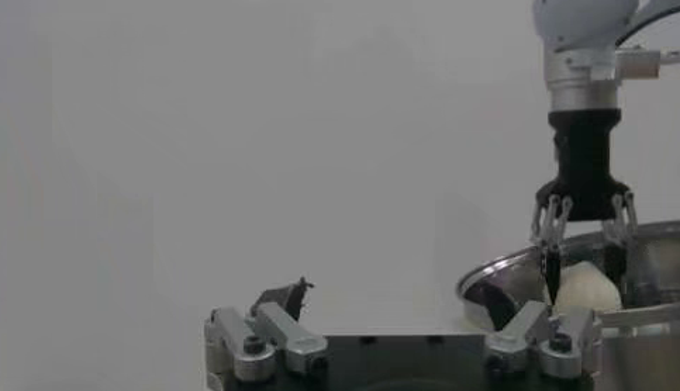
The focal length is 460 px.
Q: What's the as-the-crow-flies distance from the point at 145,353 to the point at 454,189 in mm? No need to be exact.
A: 510mm
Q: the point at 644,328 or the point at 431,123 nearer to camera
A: the point at 644,328
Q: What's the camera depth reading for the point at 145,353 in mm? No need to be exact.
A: 683mm
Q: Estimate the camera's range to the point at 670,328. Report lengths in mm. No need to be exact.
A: 262mm
